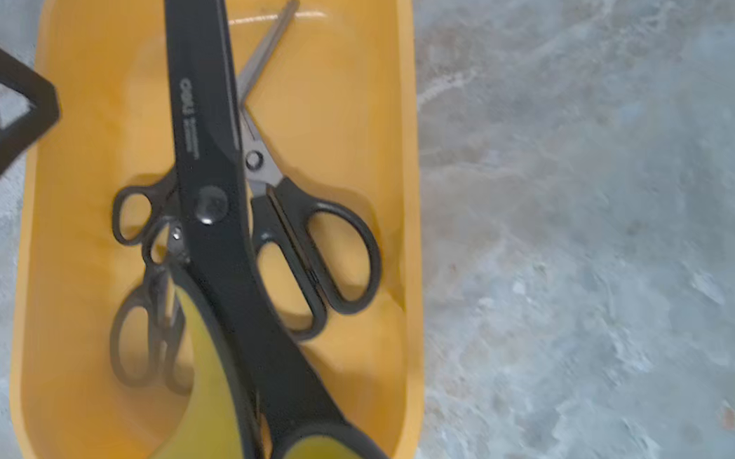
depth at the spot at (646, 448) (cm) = 23
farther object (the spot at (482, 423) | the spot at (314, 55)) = spot at (314, 55)
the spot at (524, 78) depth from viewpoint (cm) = 26
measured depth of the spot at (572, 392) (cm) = 23
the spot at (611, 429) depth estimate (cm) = 23
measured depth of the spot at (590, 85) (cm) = 26
